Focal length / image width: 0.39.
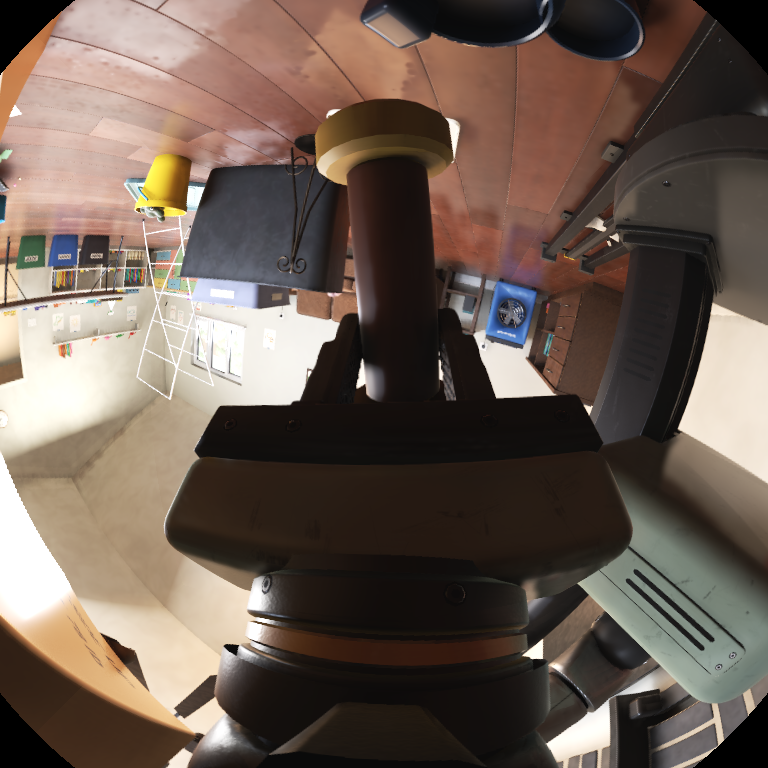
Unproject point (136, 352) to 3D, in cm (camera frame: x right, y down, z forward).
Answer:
(-496.8, -63.2, 449.3)

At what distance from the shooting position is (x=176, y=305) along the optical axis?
4.76 m

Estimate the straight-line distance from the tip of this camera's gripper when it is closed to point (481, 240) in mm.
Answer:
1484

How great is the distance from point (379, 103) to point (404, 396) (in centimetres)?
13.3

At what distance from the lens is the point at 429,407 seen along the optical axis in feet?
0.25

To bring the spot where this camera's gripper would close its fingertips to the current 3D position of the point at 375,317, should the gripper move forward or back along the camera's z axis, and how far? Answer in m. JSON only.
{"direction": "back", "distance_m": 0.029}

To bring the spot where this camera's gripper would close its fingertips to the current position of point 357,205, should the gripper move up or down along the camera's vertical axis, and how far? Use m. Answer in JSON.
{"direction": "up", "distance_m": 0.048}

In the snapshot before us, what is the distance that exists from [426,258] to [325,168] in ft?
0.21

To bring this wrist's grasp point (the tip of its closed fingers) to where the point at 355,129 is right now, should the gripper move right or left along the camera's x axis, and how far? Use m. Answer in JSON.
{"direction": "left", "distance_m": 0.020}

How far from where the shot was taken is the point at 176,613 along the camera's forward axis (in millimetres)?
2235

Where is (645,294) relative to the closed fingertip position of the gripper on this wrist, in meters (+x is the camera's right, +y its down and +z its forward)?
(0.262, -0.061, 0.053)

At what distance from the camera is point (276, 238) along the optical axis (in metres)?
0.81

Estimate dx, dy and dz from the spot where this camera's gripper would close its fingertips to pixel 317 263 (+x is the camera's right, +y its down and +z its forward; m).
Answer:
(-0.209, -0.332, 0.671)

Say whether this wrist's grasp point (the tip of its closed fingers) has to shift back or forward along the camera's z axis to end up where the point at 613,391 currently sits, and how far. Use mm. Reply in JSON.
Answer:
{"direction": "forward", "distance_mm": 92}

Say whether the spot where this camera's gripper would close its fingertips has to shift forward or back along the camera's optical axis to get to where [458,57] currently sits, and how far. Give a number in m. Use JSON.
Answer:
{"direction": "forward", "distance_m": 0.067}

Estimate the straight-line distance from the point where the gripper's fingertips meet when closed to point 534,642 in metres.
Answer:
0.34

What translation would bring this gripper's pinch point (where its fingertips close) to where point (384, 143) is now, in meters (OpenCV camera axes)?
(-0.009, -0.064, -0.069)

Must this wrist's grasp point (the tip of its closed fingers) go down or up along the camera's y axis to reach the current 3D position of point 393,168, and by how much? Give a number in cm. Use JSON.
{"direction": "up", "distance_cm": 6.1}

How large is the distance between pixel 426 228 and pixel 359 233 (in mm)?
30

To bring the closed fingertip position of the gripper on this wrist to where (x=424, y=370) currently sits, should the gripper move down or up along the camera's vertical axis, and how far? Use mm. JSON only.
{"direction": "down", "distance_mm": 25}
